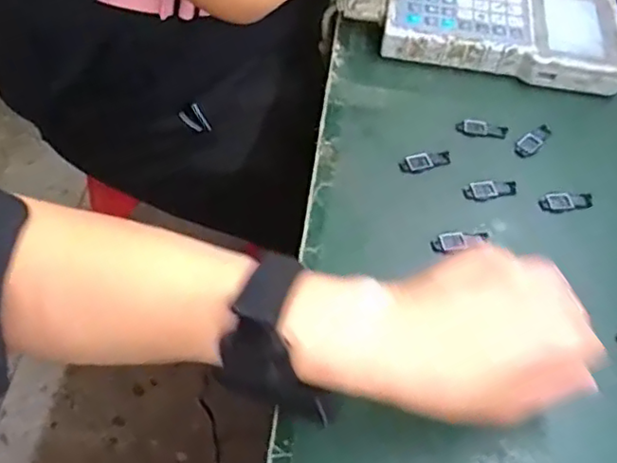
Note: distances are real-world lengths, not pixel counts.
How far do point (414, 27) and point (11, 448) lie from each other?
3.017ft

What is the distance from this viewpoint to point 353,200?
0.45 metres

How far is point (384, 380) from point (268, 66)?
42.6 centimetres

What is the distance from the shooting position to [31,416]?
3.423 feet

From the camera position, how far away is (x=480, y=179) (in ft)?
1.54

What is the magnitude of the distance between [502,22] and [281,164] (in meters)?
0.25

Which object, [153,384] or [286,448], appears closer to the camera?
[286,448]

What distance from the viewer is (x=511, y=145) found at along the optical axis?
19.31 inches

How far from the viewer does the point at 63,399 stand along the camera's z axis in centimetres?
107.7

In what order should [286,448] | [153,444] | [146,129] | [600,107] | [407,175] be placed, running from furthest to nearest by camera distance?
[153,444], [146,129], [600,107], [407,175], [286,448]

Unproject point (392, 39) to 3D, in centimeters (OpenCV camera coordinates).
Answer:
(7.0, -16.0, 51.9)

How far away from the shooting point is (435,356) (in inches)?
11.51

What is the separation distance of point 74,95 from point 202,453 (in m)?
0.62

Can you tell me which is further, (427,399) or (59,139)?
(59,139)

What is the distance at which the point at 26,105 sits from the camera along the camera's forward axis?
685mm

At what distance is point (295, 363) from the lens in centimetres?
29.1

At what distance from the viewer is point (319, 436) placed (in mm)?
361

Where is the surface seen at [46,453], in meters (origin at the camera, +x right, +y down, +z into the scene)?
(-0.435, 0.370, 1.038)

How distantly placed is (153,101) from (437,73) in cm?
29.4

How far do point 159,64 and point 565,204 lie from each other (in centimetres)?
40.8

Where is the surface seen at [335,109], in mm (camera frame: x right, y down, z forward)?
(21, -98, 501)

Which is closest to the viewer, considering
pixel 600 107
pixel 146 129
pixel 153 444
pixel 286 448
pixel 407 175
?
pixel 286 448

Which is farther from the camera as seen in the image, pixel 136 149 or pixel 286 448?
pixel 136 149
